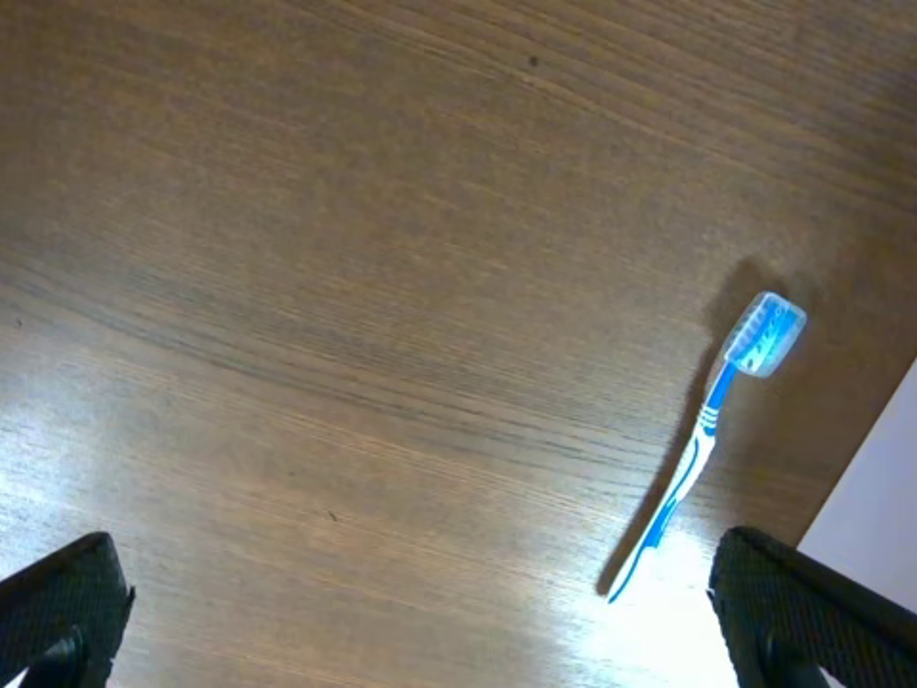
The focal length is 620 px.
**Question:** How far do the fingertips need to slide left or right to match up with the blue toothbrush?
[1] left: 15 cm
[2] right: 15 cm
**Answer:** [2]

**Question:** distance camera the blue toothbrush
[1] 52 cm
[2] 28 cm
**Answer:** [2]

